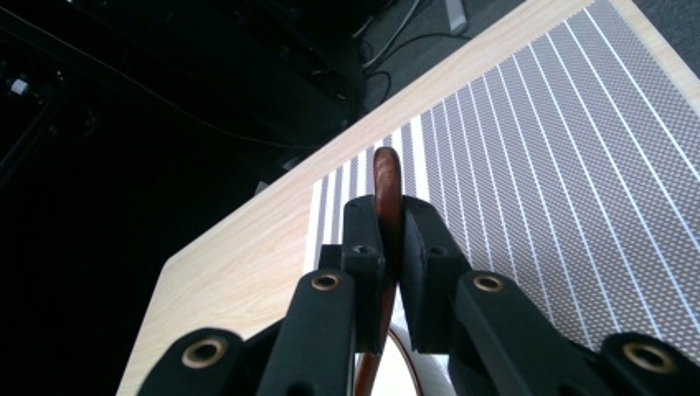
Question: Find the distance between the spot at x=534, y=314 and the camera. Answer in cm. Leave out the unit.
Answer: 6

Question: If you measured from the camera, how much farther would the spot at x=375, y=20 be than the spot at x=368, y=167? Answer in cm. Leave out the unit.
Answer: 176

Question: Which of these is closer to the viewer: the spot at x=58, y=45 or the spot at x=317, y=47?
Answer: spot at x=58, y=45

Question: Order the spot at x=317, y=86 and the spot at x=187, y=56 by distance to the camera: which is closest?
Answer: spot at x=187, y=56

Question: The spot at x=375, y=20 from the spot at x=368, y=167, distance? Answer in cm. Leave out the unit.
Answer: 203

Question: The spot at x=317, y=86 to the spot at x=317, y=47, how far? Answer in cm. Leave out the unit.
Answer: 18

